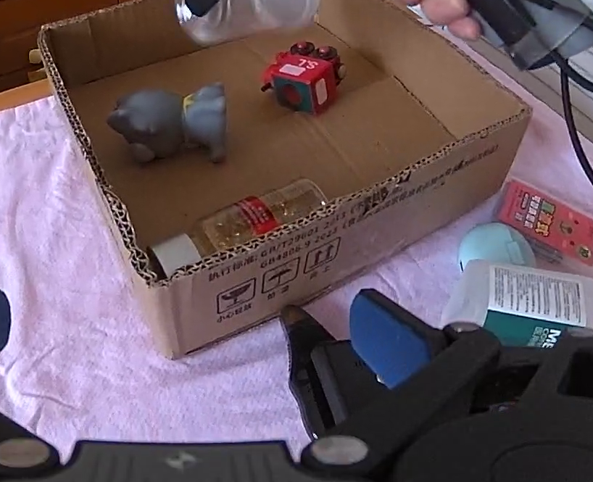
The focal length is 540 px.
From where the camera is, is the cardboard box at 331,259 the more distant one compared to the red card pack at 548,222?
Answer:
Nope.
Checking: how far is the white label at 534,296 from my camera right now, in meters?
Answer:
Approx. 0.243 meters.
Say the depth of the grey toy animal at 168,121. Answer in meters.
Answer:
Approx. 0.310 meters.
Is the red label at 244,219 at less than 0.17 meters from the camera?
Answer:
Nope.
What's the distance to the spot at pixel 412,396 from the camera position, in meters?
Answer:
Approx. 0.080 meters.
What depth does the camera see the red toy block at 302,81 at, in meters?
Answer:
Approx. 0.355 meters.
